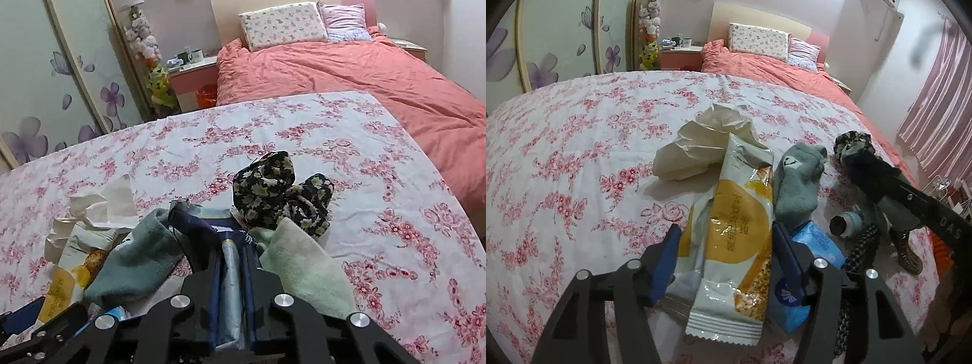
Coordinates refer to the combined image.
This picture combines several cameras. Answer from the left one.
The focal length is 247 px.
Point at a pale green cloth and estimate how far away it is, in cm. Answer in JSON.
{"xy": [305, 264], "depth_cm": 12.6}
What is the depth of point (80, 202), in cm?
20.3
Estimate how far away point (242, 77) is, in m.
1.219
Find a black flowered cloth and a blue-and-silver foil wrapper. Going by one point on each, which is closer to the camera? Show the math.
Black flowered cloth: at (281, 189), depth ≈ 16.4 cm
Blue-and-silver foil wrapper: at (231, 308), depth ≈ 8.5 cm
Depths: 8.5 < 16.4
Closer: blue-and-silver foil wrapper
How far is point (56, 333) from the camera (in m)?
0.106
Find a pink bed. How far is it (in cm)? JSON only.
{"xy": [392, 93], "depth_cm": 85.4}
